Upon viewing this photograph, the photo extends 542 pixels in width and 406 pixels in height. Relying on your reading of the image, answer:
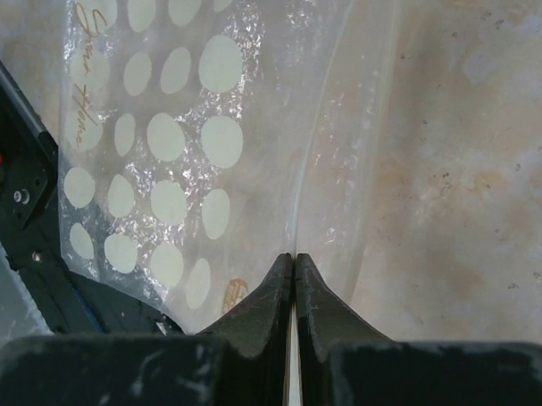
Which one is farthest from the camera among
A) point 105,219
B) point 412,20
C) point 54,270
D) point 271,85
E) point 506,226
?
point 54,270

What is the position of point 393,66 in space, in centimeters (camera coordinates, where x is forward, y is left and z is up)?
(19.5, -6.3, 7.0)

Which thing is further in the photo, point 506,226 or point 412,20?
point 412,20

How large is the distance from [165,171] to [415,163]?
16.7 cm

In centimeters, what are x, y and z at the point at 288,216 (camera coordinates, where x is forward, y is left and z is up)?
(22.4, -1.1, -0.8)

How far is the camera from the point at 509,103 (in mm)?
168

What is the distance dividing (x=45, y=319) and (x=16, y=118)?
7.15 inches

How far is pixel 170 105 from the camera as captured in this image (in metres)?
0.268

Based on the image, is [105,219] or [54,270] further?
[54,270]

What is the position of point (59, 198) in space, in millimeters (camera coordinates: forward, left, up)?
(326, 170, 3)

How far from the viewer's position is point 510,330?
0.169 metres

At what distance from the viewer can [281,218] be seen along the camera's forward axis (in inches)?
8.95

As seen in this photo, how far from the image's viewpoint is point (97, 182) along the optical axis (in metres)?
0.304

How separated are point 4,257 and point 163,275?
212 mm

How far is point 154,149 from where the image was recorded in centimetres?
27.7

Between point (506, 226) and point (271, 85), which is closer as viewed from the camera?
point (506, 226)

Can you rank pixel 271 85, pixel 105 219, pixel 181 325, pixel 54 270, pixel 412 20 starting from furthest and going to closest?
pixel 54 270
pixel 105 219
pixel 181 325
pixel 271 85
pixel 412 20

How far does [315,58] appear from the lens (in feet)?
0.694

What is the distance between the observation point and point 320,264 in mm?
214

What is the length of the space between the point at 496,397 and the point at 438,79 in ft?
0.605

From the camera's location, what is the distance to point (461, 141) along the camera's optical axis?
17.9cm

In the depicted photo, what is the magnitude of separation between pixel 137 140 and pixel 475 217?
0.747ft

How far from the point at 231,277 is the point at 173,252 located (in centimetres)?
4.8
